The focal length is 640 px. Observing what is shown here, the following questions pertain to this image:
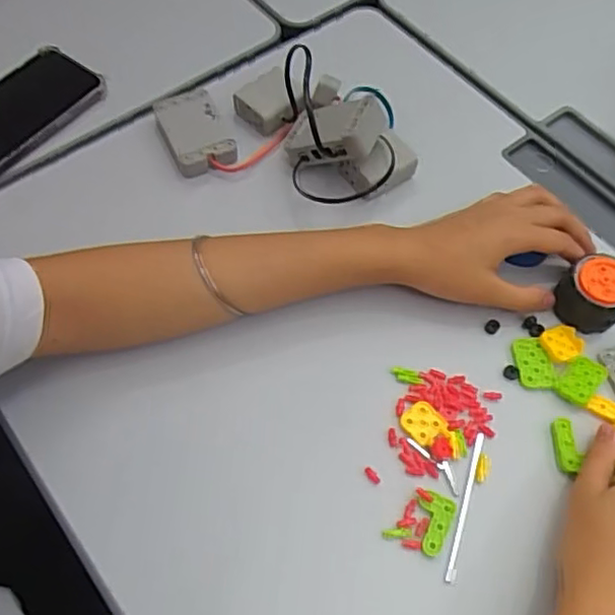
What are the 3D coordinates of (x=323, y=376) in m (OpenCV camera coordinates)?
(0.011, 0.049, 0.458)

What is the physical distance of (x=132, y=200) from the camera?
0.556 metres

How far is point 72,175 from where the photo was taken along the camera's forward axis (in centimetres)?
54.7

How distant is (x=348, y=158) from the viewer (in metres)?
0.511

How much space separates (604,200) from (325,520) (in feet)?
1.199

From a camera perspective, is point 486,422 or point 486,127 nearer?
point 486,422

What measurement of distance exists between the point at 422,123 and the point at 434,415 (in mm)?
304

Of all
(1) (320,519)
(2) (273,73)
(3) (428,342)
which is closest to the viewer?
(1) (320,519)

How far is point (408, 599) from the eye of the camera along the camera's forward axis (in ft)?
1.296

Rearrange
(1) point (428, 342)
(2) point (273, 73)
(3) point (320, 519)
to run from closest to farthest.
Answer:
(3) point (320, 519) → (1) point (428, 342) → (2) point (273, 73)

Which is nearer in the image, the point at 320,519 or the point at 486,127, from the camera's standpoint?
the point at 320,519

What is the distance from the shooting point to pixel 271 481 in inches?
17.10

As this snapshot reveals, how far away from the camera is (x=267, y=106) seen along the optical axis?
550 mm

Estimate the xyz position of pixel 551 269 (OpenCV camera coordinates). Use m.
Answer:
(0.195, -0.030, 0.516)

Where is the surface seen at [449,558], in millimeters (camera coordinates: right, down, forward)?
(88, 157, 403)

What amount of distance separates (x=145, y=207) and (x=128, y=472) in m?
0.233

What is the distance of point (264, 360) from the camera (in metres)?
0.460

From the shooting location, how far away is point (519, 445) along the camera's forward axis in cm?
44.1

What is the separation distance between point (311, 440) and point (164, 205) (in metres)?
0.248

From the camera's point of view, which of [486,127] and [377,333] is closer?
[377,333]

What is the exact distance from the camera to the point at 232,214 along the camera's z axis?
0.553m

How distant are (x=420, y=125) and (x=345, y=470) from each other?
1.142 feet

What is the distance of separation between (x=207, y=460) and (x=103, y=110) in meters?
0.328
